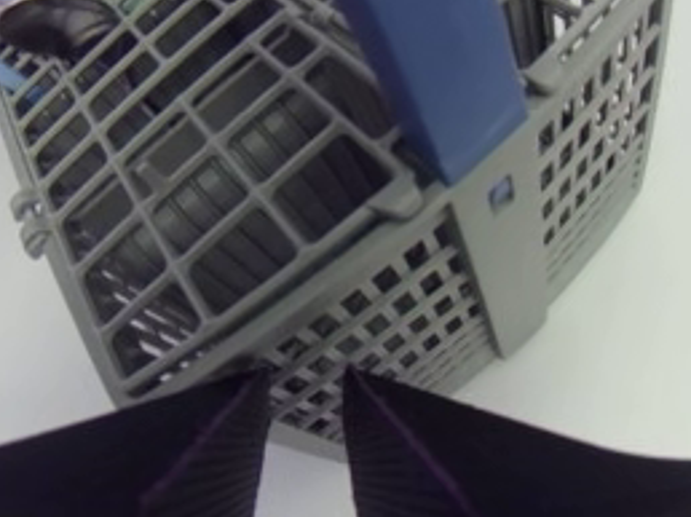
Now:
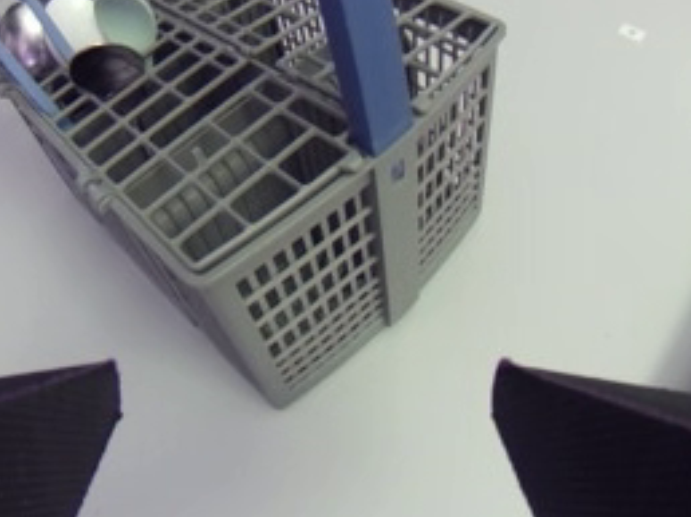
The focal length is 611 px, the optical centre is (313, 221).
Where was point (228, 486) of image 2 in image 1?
out of view
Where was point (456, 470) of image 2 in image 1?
out of view
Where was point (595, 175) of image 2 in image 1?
out of view
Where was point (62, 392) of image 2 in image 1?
on the gripper
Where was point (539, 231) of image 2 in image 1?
out of view
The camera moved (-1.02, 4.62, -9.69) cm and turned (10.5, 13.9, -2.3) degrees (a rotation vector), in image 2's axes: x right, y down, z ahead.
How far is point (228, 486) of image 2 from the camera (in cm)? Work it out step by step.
In image 1: out of view, so can't triangulate
Depth ≈ 24.4 cm
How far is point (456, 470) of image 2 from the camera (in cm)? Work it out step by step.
In image 1: out of view, so can't triangulate
Depth ≈ 23.3 cm
